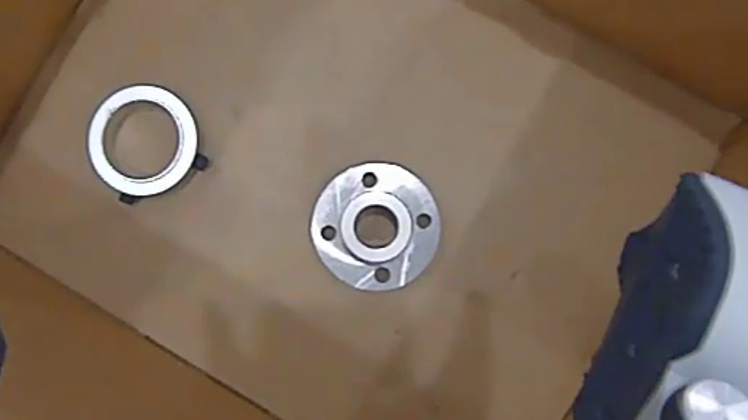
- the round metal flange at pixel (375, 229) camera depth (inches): 12.4
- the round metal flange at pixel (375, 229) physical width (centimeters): 5.8
